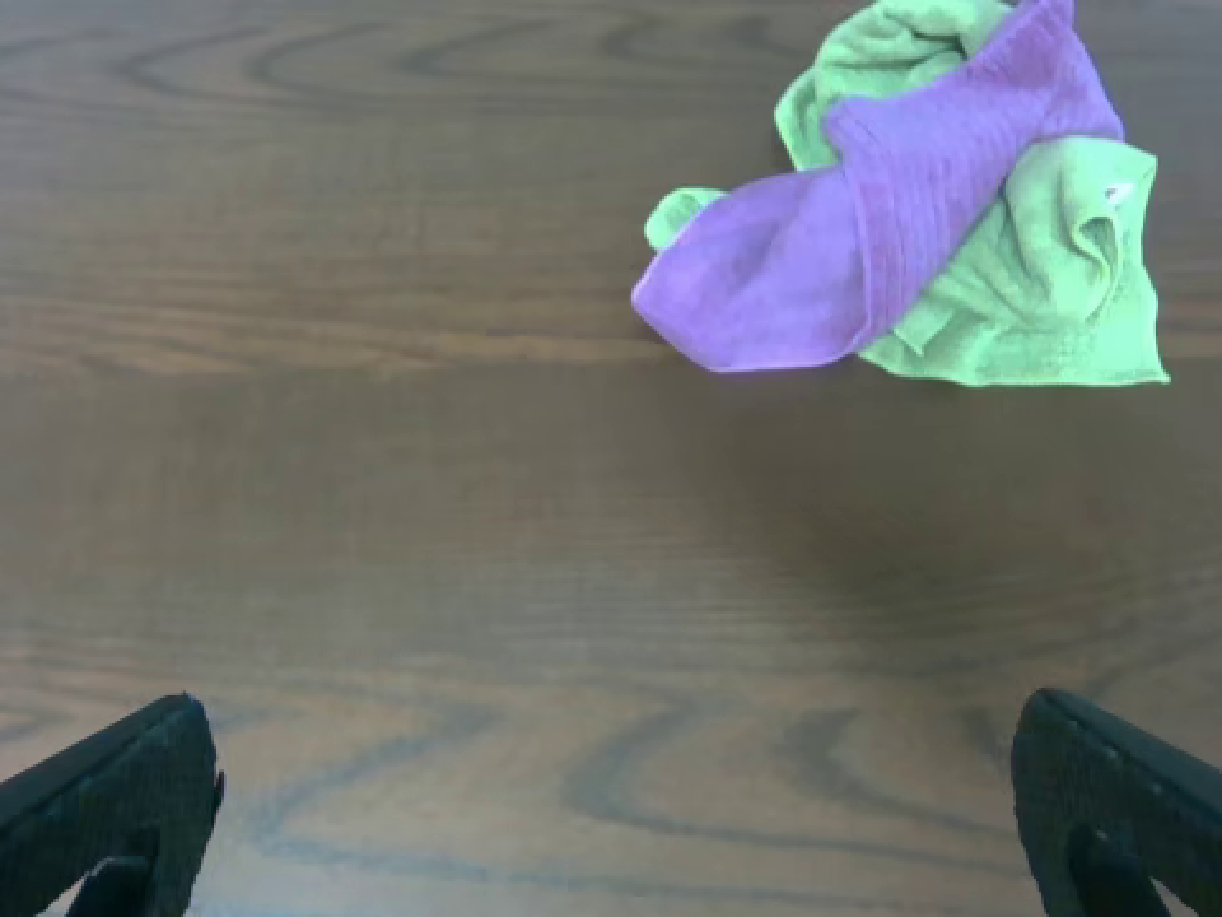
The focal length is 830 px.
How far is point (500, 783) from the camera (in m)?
0.350
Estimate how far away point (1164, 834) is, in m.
0.071
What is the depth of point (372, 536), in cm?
40.0
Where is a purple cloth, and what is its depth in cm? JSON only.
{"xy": [798, 268], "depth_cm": 41.1}
